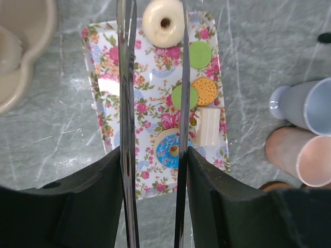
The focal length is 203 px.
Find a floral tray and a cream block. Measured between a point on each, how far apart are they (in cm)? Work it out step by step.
Floral tray: pixel (101, 75), depth ≈ 32.6 cm
Cream block: pixel (208, 126), depth ≈ 33.9 cm
Difference across the image ≈ 19.4 cm
Depth difference = 33.9 − 32.6 = 1.3 cm
Total distance = √(difference across the image² + depth difference²) = √(19.4² + 1.3²) = 19.4 cm
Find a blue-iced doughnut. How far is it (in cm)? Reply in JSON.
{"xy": [166, 150], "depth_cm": 33.1}
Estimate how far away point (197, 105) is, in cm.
35.5
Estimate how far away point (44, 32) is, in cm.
29.0
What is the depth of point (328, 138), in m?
0.319
